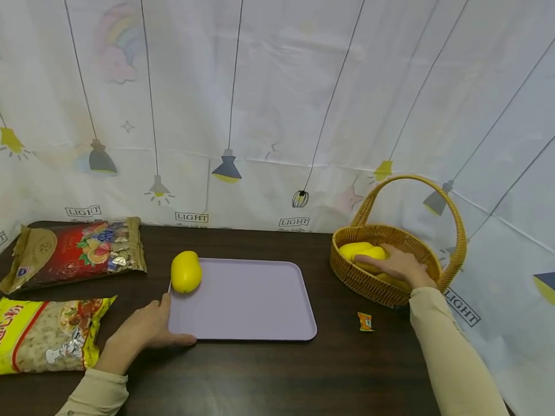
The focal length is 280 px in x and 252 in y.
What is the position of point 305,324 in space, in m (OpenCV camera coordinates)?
(0.053, 0.257, 0.574)

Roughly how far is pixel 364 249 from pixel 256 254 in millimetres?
309

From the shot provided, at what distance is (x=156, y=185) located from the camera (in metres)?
0.716

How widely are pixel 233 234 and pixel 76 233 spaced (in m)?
0.429

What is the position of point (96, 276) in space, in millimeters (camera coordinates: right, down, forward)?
(-396, 166, 583)

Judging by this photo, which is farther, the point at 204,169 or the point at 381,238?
the point at 381,238

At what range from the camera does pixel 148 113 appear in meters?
0.591

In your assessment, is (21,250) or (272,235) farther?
(272,235)

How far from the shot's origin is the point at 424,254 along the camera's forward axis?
746mm

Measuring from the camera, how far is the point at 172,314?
55.8 centimetres

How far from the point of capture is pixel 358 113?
63.3 centimetres

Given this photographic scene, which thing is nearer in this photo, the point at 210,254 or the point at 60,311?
the point at 60,311

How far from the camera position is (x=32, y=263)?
22.48 inches

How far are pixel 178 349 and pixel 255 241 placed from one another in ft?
1.392

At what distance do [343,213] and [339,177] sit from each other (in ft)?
0.453

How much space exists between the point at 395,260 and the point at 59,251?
0.730 m

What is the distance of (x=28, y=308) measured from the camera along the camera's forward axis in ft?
1.550

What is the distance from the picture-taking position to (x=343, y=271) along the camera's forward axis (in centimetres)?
68.5

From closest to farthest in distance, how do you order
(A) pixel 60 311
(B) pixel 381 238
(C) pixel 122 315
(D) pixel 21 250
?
1. (A) pixel 60 311
2. (C) pixel 122 315
3. (D) pixel 21 250
4. (B) pixel 381 238

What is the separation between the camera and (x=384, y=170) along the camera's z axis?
731mm

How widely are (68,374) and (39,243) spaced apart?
14.05 inches

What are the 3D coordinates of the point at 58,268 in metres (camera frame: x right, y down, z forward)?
(-0.472, 0.144, 0.568)

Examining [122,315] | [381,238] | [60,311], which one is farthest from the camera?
[381,238]
